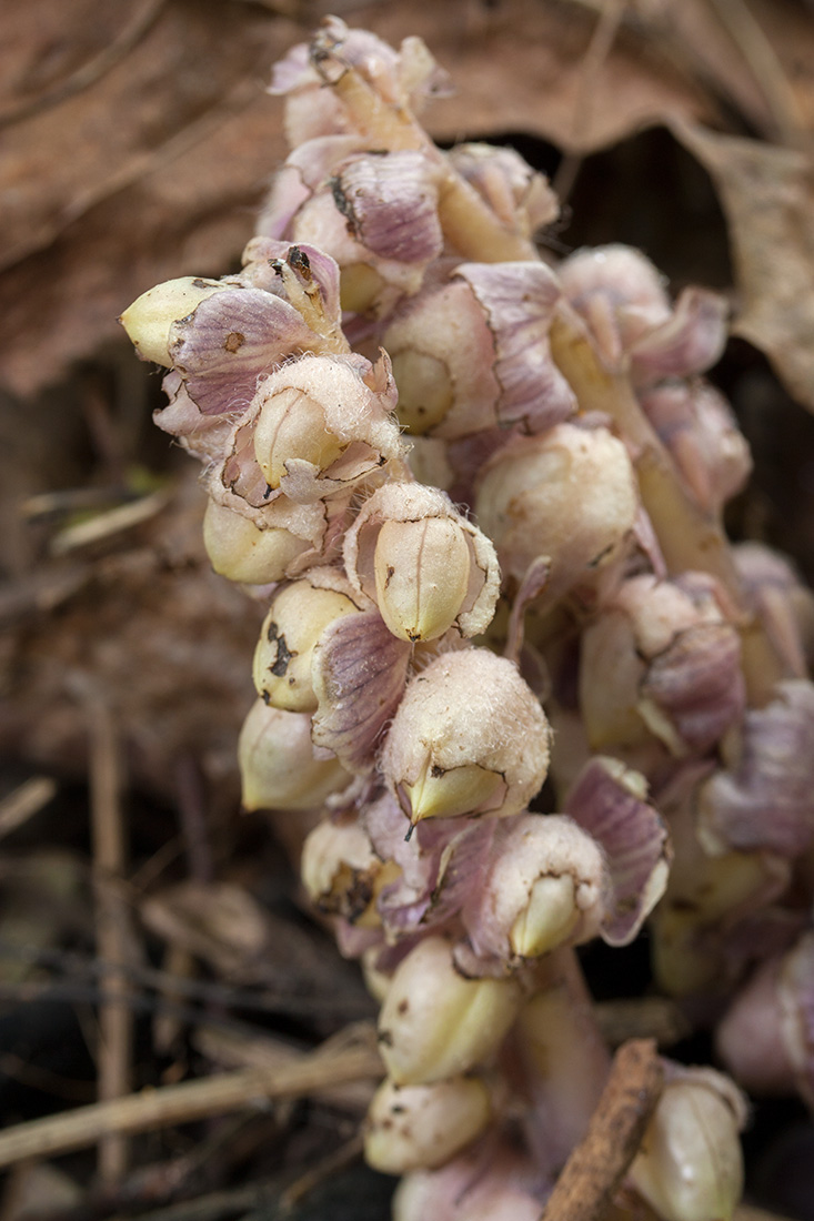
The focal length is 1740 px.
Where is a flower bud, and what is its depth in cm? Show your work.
Pixel: (479, 352)
Edges: (403, 423), (558, 283)
Size in pixels = √((558 − 403)² + (423 − 283)²) = 209 px
Actual size ≈ 1.5 cm
Depth = focal length × actual size ÷ size in pixels = 1740 × 1.5 ÷ 209 = 12.5 cm
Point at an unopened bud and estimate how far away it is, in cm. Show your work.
Pixel: (465, 739)
Edges: (414, 823), (512, 663)
Size in pixels = √((512 − 414)² + (823 − 663)²) = 188 px
Actual size ≈ 1.2 cm
Depth = focal length × actual size ÷ size in pixels = 1740 × 1.2 ÷ 188 = 11.1 cm
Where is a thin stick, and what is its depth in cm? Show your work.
Pixel: (111, 926)
Edges: (93, 692), (116, 1179)
Size in pixels = √((116 − 93)² + (1179 − 692)²) = 488 px
Actual size ≈ 5.4 cm
Depth = focal length × actual size ÷ size in pixels = 1740 × 5.4 ÷ 488 = 19.3 cm
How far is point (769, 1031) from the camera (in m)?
0.147
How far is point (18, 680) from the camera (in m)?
0.208
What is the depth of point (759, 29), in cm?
22.0
